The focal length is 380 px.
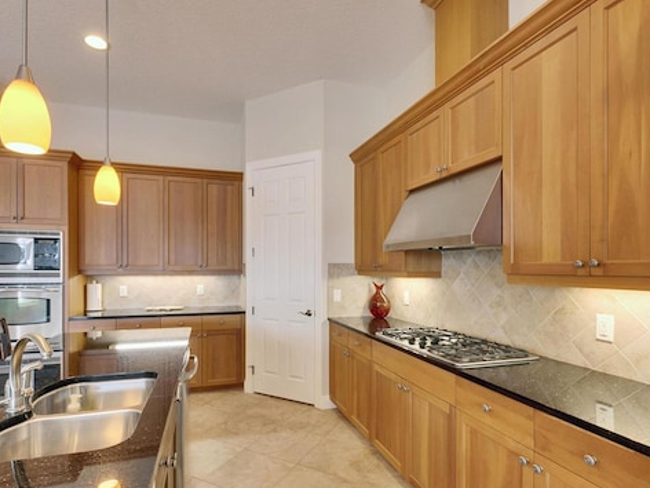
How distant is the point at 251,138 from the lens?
4113mm

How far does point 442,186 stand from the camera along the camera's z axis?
244 centimetres

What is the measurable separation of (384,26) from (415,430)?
2858mm

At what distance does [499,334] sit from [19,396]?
7.85ft

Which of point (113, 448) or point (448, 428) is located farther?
point (448, 428)

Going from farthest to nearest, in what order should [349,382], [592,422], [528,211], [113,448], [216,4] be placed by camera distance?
[349,382] > [216,4] > [528,211] > [592,422] > [113,448]

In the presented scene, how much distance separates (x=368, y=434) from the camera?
281cm

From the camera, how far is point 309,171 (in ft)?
12.4

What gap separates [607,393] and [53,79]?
4829mm

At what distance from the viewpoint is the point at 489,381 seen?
164cm

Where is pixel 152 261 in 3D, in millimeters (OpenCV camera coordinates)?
(-1961, 200, 4143)

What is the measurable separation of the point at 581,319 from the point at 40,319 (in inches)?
166

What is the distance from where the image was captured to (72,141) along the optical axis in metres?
4.22

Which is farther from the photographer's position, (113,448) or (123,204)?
(123,204)

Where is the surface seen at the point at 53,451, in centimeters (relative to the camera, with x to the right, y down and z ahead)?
(-93, 70, 120)

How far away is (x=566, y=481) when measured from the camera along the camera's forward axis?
131 cm

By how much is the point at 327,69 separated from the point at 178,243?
244cm

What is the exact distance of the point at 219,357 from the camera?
403 cm

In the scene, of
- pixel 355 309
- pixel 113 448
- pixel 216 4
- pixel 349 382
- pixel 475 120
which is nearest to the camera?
pixel 113 448

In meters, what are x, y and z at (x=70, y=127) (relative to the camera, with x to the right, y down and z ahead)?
(-2.92, -1.33, 4.22)

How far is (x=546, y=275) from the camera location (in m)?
1.68

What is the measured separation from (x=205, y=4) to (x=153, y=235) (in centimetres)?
244
